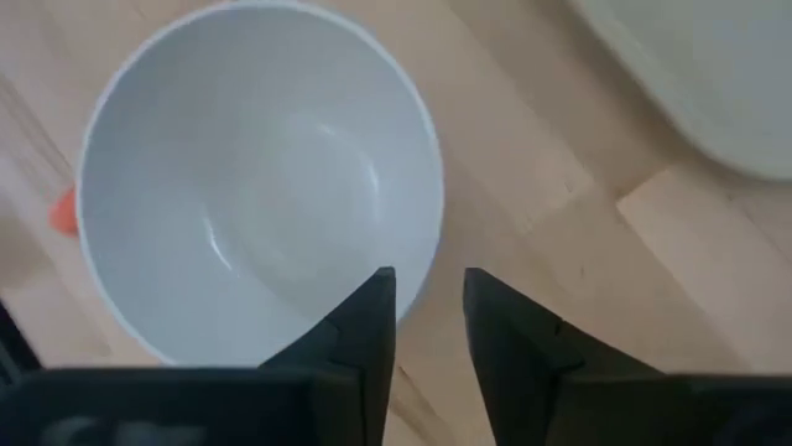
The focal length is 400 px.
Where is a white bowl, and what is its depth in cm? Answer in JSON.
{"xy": [260, 187], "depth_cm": 21.1}
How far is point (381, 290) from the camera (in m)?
0.09
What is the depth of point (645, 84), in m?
0.19
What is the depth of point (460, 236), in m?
0.21
